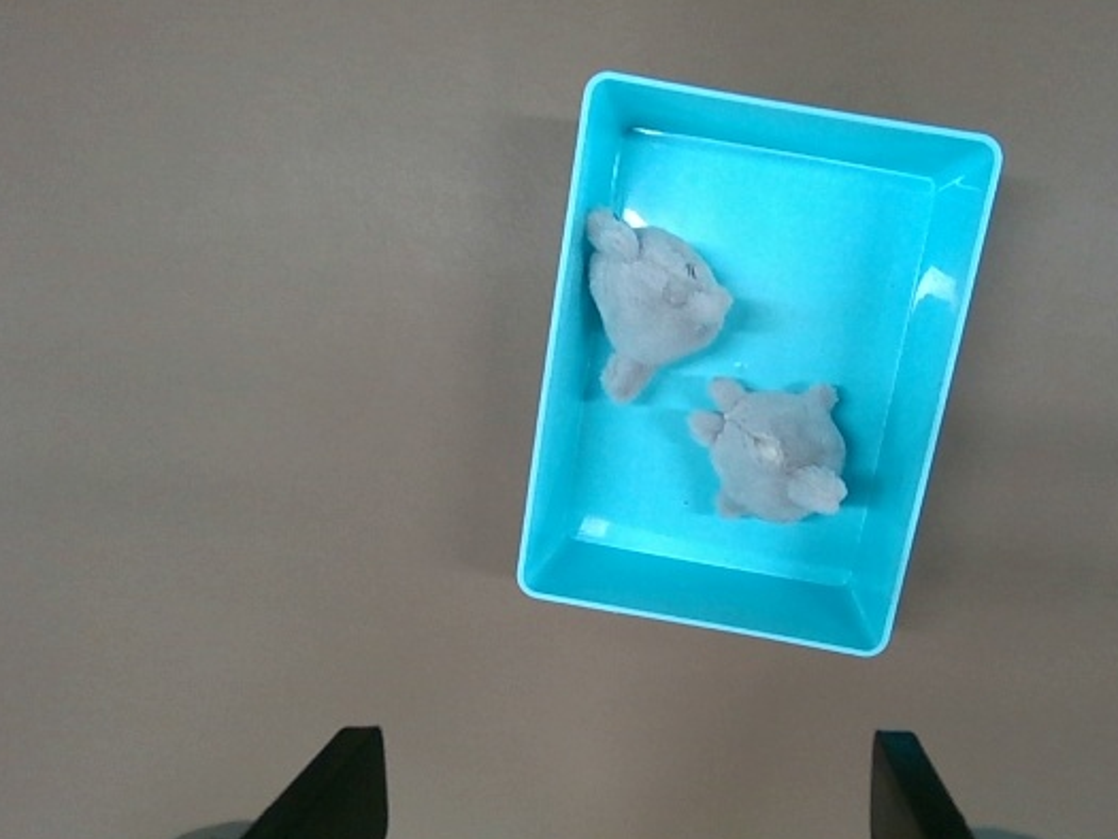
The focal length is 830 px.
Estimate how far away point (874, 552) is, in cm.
58.1
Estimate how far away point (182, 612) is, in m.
0.658
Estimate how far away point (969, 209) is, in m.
0.502
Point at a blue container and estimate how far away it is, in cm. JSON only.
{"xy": [929, 437], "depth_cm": 50.9}
